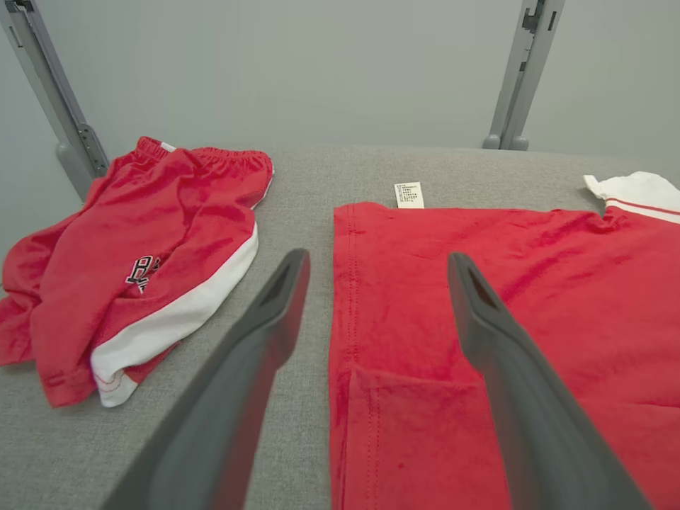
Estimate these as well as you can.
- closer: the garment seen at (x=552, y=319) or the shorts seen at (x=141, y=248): the garment
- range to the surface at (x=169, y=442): 5.8 centimeters
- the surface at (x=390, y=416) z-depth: 19.4 centimeters
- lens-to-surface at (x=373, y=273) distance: 26.0 centimeters
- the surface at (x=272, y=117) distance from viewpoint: 80.8 centimeters
